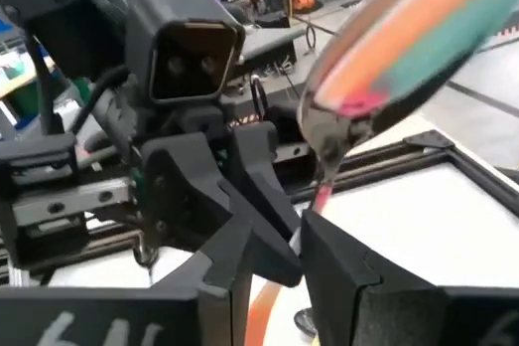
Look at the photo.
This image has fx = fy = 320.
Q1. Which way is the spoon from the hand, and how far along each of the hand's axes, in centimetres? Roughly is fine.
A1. right: 3 cm, then up: 6 cm, then back: 2 cm

